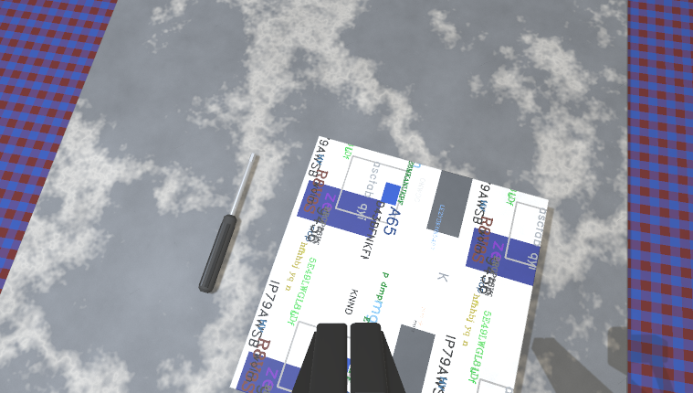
Looking at pixel (506, 235) and pixel (47, 55), the camera sits closer to pixel (506, 235).
The photo places the box at (401, 277) at a depth of 16.1 inches.
The 3D distance between the box at (401, 277) and the screwdriver at (224, 237) comes to 7.1 inches.
Relative to the camera, the screwdriver at (224, 237) sits at a depth of 17.8 inches.
From where the picture was taken, pixel (390, 175) is about 17.2 inches away.
The distance between the lens and pixel (303, 85) is 20.2 inches.
Pixel (190, 308) sits 17.6 inches from the camera.
